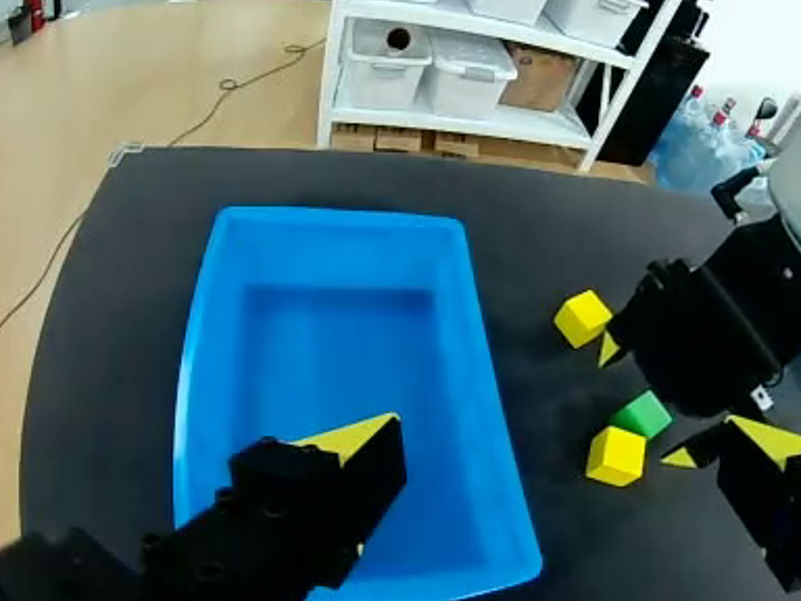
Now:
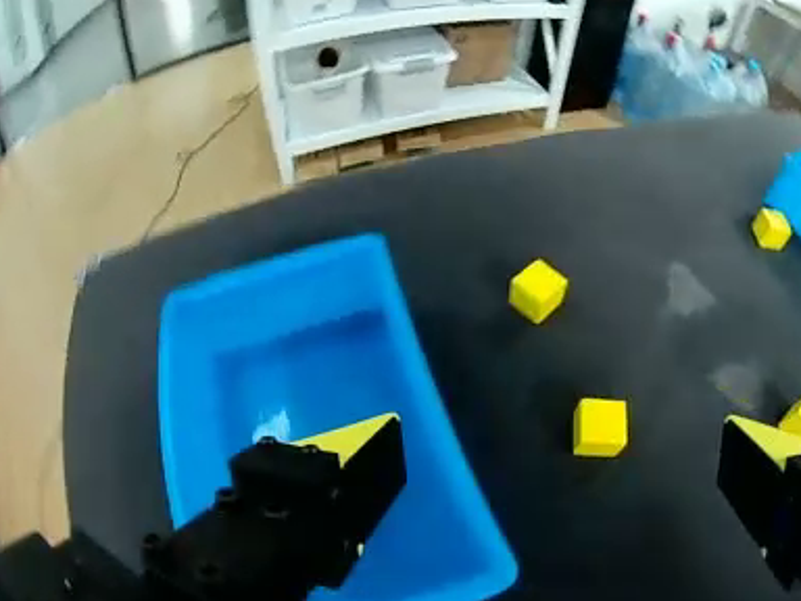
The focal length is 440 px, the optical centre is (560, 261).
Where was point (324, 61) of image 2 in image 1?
[393, 41]
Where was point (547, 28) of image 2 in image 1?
[607, 74]
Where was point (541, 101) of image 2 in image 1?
[581, 142]
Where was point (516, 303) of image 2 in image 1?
[560, 324]
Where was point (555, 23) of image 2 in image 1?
[617, 72]
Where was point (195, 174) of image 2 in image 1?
[233, 106]
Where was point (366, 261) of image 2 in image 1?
[439, 244]
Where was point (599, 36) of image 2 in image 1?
[654, 97]
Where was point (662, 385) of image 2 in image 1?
[676, 431]
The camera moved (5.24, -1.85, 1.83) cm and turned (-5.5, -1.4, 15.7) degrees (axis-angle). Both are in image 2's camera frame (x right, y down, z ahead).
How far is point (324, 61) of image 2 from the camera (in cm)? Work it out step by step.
Same point in image 1: (393, 41)
Lens distortion: too large to triangulate
Depth ≈ 113.7 cm
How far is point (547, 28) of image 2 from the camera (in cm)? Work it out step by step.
Same point in image 1: (607, 74)
Lens distortion: too large to triangulate
Depth ≈ 162.7 cm
